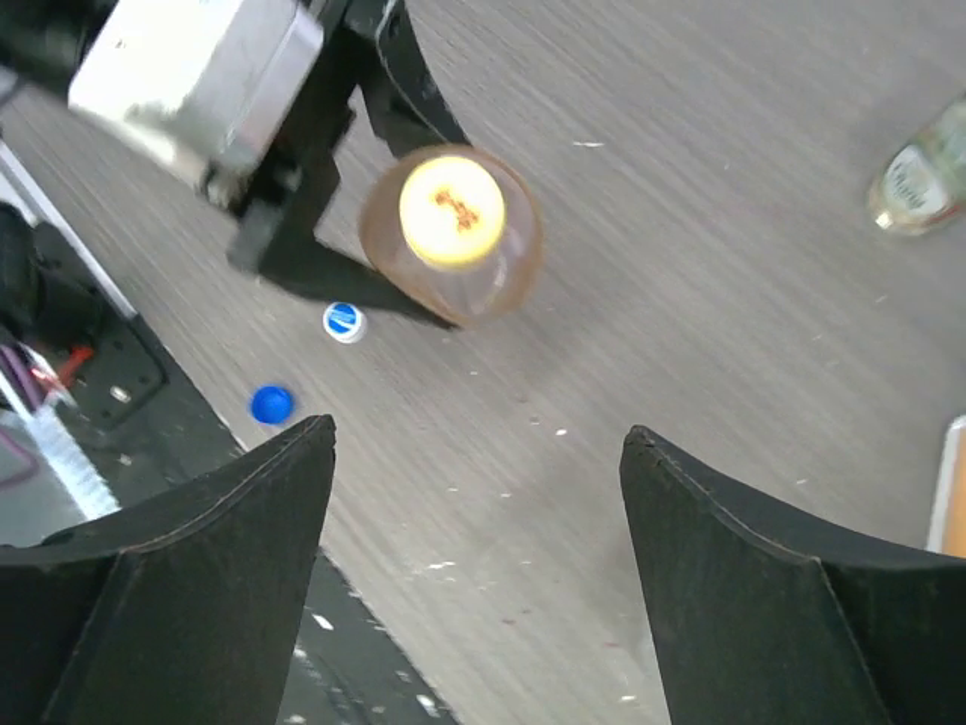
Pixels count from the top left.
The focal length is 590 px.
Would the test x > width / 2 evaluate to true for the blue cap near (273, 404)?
No
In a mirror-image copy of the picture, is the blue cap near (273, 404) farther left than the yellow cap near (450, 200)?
No
